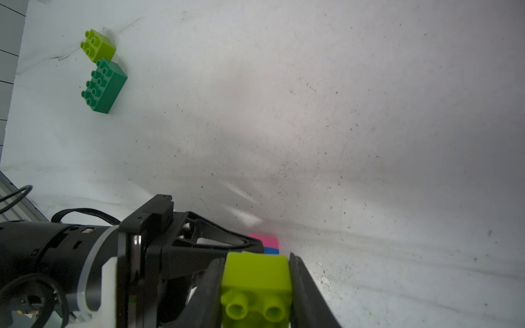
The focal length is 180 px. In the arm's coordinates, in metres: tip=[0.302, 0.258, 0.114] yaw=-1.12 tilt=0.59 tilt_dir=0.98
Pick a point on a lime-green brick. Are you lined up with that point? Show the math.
Lime-green brick: at (98, 45)
Where the gripper would land: (256, 269)
Error right in the image: about -0.256 m
Error up in the image: about 0.207 m
Image right, in the arm's axes = (cos(yaw), sin(yaw)) = (cos(-1.12), sin(-1.12)) = (0.436, -0.900)
Image up, in the arm's axes = (-sin(yaw), cos(yaw)) = (0.900, 0.436)
Move = error right * image right + error up * image up = -0.256 * (0.436, -0.900) + 0.207 * (0.900, 0.436) = (0.075, 0.321) m
Target = tip + move = (0.302, 0.258) + (0.075, 0.321) = (0.377, 0.579) m
Distance to move = sqrt(0.075^2 + 0.321^2) = 0.330 m
Lined up (within 0.02 m)? 0.330 >= 0.02, so no
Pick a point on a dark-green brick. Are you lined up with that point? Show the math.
Dark-green brick: at (107, 85)
Where the gripper would land: (256, 269)
Error right in the image: about -0.241 m
Error up in the image: about 0.154 m
Image right, in the arm's axes = (cos(yaw), sin(yaw)) = (cos(-1.12), sin(-1.12)) = (0.436, -0.900)
Image up, in the arm's axes = (-sin(yaw), cos(yaw)) = (0.900, 0.436)
Move = error right * image right + error up * image up = -0.241 * (0.436, -0.900) + 0.154 * (0.900, 0.436) = (0.034, 0.284) m
Target = tip + move = (0.302, 0.258) + (0.034, 0.284) = (0.336, 0.542) m
Distance to move = sqrt(0.034^2 + 0.284^2) = 0.286 m
Lined up (within 0.02 m)? 0.286 >= 0.02, so no
